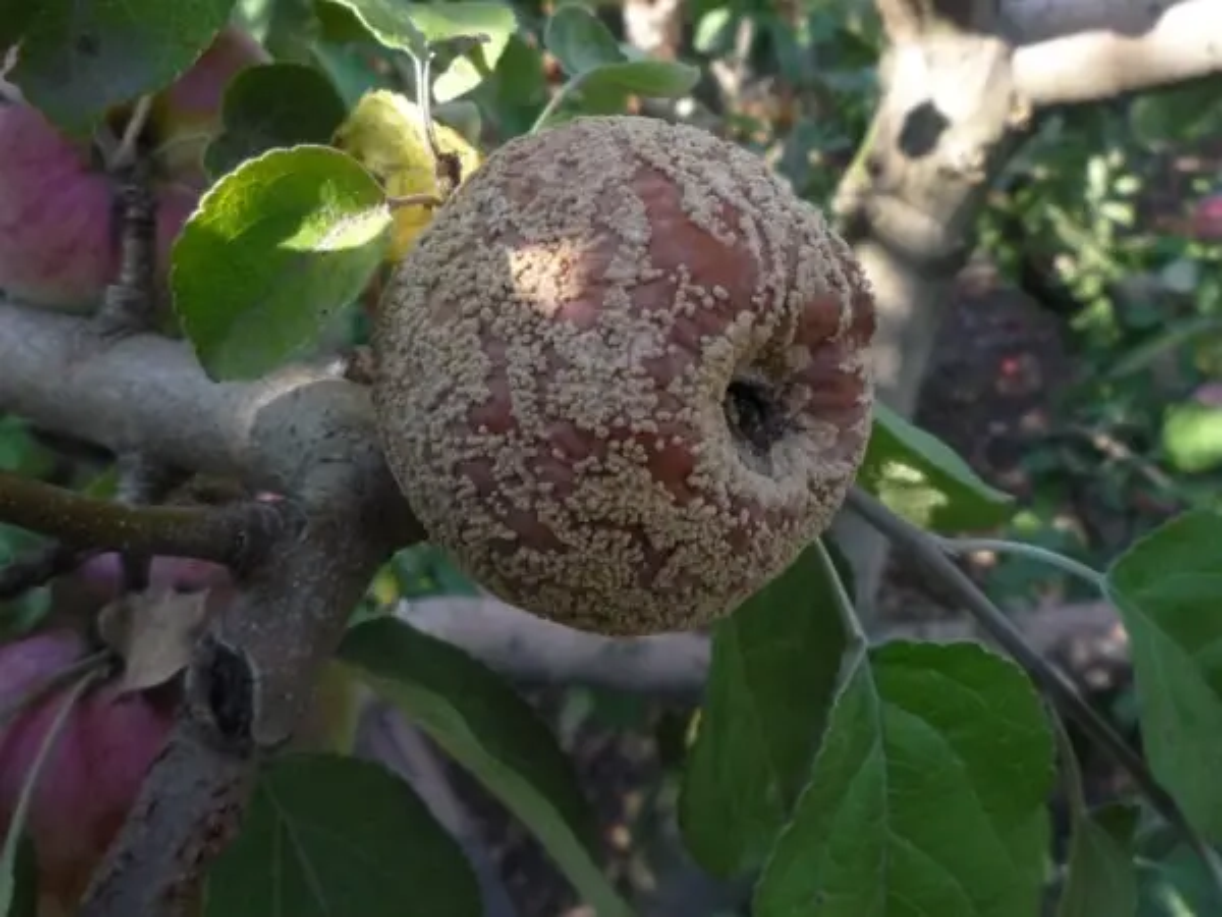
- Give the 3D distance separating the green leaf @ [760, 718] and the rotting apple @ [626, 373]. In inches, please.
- 4.2 inches.
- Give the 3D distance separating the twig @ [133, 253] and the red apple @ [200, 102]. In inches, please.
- 1.1 inches.
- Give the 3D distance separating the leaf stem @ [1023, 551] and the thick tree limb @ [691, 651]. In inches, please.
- 8.1 inches.
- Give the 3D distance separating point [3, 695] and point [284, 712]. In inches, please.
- 2.3 inches.
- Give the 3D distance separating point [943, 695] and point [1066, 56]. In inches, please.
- 9.5 inches.
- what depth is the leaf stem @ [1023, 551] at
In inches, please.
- 15.6 inches.
